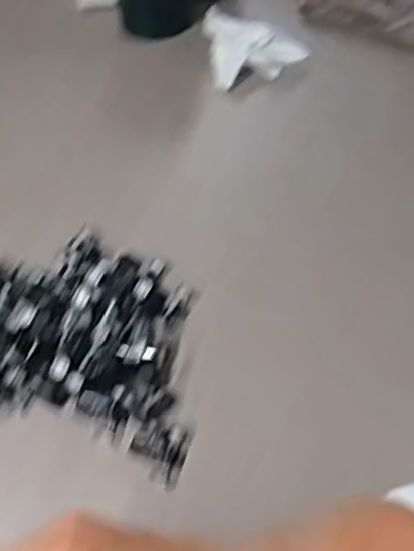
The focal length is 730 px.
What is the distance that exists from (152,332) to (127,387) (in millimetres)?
45

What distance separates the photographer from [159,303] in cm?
46.2

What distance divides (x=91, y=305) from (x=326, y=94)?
1.017ft

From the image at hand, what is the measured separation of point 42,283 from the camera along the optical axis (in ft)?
1.55

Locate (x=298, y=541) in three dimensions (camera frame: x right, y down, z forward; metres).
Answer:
(0.032, 0.096, 0.282)

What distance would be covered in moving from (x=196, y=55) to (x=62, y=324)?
31.0 centimetres

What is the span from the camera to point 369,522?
0.29 m

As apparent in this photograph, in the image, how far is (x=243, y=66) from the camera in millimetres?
620

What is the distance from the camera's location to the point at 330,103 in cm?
64.3

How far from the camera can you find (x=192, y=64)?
0.63 m

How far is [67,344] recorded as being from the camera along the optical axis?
42.0cm

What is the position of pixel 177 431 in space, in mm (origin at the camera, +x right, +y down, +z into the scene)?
(-17, 83, 405)

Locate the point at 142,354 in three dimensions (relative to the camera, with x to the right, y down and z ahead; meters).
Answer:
(-0.037, 0.044, 0.418)

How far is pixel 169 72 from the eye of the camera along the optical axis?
25.07 inches

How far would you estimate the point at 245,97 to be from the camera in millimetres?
626

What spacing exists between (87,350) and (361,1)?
0.43m

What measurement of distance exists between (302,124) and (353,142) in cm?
4.7

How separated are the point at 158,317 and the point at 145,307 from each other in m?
0.01
